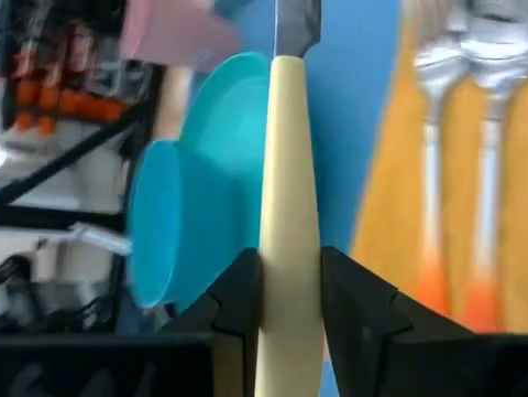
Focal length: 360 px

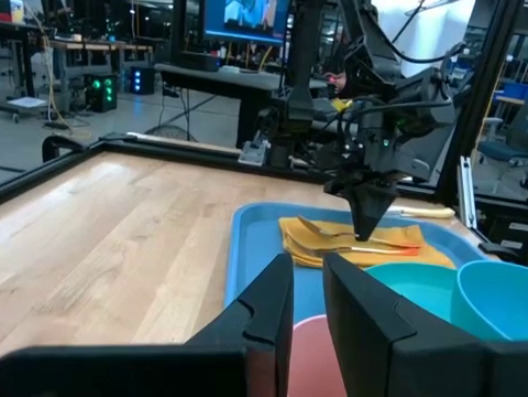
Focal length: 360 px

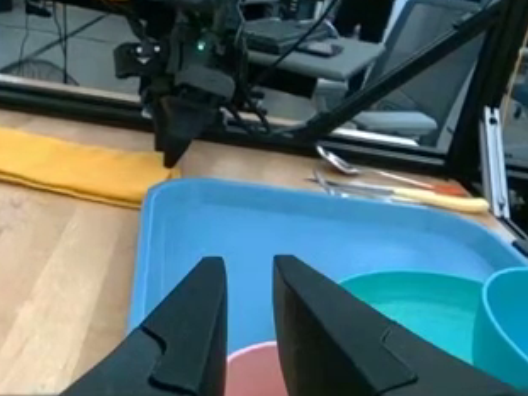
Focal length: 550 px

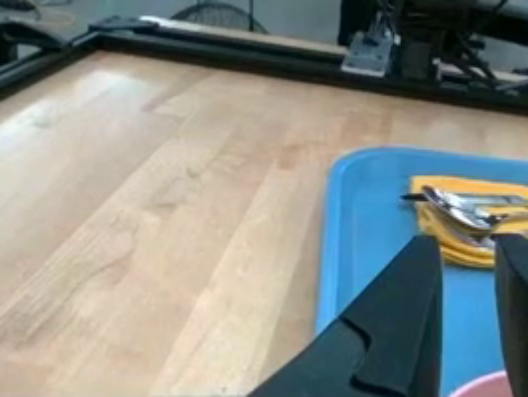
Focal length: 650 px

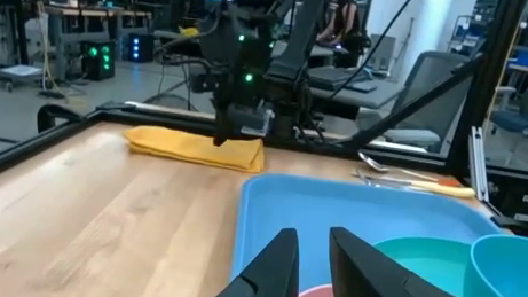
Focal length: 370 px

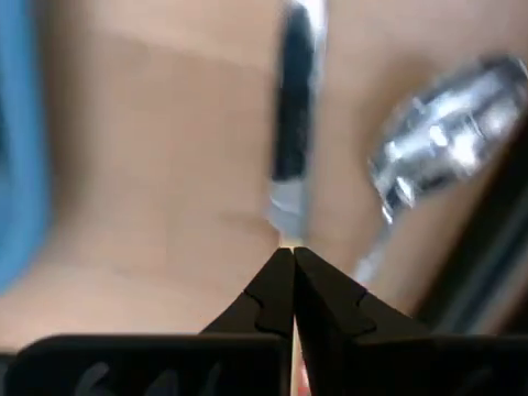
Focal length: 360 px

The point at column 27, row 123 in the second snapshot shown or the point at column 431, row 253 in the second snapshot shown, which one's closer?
Going with the point at column 431, row 253 in the second snapshot shown.
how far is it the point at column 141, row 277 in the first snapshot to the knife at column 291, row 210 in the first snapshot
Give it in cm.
Straight line: 27.5 cm.
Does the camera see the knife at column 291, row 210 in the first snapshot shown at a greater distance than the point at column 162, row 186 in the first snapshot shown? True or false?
False
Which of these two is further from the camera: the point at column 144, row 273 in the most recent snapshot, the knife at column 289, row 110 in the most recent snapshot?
The point at column 144, row 273 in the most recent snapshot is further.
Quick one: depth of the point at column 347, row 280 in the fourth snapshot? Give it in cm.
Roughly 39.0 cm from the viewpoint.
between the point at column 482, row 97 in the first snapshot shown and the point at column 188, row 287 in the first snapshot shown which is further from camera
Looks like the point at column 188, row 287 in the first snapshot shown.
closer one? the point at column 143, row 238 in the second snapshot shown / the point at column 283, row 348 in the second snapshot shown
The point at column 283, row 348 in the second snapshot shown, by the look of it.
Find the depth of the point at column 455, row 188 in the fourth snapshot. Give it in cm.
Estimated at 50.1 cm.
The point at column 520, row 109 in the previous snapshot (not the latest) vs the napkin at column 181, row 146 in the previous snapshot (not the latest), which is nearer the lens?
That would be the napkin at column 181, row 146 in the previous snapshot (not the latest).
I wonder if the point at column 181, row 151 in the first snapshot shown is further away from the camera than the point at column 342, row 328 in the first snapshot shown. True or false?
True
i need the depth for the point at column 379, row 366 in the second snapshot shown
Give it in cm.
6.4 cm, roughly.
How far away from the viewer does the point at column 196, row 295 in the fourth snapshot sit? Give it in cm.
About 39.0 cm.
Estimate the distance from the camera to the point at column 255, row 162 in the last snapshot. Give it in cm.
It's about 14.9 cm away.
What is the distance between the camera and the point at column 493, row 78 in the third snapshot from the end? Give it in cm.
Roughly 73.1 cm from the viewpoint.
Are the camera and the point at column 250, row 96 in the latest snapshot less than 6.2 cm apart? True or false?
False
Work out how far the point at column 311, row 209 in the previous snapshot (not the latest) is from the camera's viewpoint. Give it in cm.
Maybe 51.6 cm.
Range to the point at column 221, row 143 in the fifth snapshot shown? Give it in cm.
It's roughly 65.1 cm from the lens.
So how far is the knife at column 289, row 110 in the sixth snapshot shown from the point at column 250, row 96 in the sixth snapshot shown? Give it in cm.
Just about 1.6 cm.
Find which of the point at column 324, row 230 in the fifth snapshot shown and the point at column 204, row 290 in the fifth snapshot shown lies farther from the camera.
The point at column 324, row 230 in the fifth snapshot shown is the farther one.
